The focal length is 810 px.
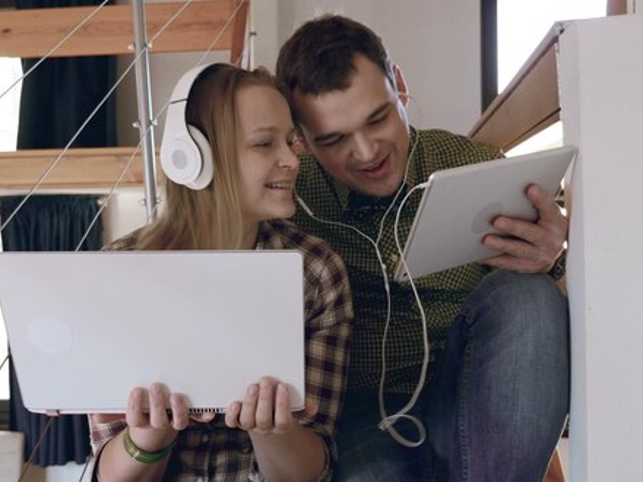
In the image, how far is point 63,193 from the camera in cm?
354

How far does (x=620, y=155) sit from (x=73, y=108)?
2970mm

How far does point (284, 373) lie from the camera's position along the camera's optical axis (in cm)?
81

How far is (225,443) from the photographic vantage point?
1020mm

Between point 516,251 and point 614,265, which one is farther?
point 516,251

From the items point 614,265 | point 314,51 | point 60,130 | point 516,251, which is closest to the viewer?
point 614,265

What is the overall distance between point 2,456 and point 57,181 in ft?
4.98

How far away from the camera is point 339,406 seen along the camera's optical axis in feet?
3.43

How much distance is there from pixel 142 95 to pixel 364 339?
642 mm

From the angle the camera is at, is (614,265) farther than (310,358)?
No

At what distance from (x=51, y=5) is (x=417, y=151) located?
269 centimetres

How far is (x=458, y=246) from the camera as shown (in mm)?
888

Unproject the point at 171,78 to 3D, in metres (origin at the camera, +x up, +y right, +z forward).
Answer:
(0.70, -0.65, 3.45)

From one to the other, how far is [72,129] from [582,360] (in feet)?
9.67

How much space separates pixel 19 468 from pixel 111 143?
5.04ft

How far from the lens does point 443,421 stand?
1008 mm

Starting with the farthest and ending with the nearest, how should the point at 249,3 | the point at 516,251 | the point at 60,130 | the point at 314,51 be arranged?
the point at 60,130 > the point at 249,3 > the point at 314,51 > the point at 516,251

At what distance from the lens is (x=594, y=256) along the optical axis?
754 mm

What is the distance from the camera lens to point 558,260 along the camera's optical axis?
1024 millimetres

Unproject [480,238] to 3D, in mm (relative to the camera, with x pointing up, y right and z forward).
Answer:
(2, 171, 886)

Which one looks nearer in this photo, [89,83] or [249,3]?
[249,3]

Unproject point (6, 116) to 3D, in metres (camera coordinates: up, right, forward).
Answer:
(0.58, -1.46, 3.66)

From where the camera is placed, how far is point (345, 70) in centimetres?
111
